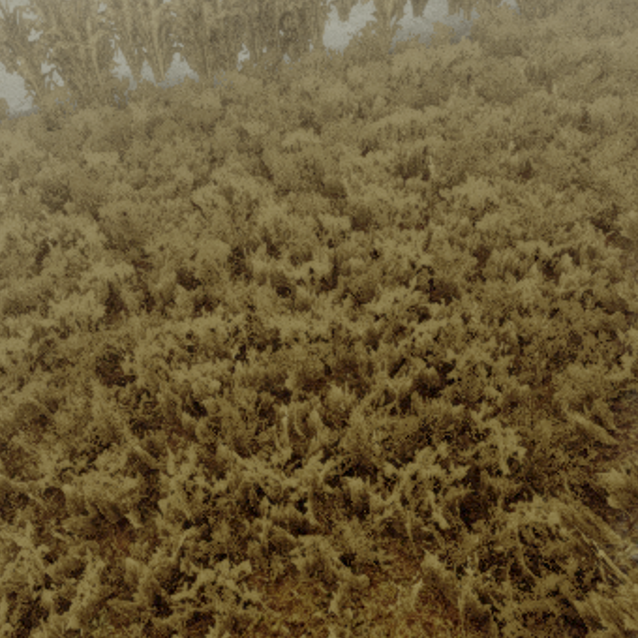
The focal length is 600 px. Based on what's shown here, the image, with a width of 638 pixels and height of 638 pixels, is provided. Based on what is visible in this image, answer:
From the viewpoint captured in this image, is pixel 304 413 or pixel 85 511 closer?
pixel 85 511

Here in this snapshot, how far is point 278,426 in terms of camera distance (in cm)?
570

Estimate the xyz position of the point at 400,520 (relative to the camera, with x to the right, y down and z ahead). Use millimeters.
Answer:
(598, 1522, 4854)

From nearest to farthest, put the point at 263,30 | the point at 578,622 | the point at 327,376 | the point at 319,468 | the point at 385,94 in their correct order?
the point at 578,622, the point at 319,468, the point at 327,376, the point at 385,94, the point at 263,30

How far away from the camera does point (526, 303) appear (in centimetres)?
625

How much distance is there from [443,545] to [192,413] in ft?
8.42

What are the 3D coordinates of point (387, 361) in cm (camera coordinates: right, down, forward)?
(62, 37, 582)

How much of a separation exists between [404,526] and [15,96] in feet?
38.5

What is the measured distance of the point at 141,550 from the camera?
495cm

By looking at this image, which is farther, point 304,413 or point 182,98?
point 182,98

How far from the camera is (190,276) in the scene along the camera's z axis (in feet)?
23.8

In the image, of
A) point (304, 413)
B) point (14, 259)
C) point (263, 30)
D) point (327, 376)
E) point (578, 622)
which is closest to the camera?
point (578, 622)

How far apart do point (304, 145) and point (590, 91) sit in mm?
4314

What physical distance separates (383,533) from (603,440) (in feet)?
6.47

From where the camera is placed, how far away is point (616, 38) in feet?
33.2

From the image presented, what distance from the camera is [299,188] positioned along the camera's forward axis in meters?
8.30

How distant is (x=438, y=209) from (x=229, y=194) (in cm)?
288

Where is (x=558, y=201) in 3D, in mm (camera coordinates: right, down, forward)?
(2558, -1300, 6687)

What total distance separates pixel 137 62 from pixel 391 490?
10.00 metres

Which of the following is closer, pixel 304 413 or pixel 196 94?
pixel 304 413

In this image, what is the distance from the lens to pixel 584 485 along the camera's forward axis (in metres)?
5.13

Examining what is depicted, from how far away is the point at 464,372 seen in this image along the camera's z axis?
18.1ft

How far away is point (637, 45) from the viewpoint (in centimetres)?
980
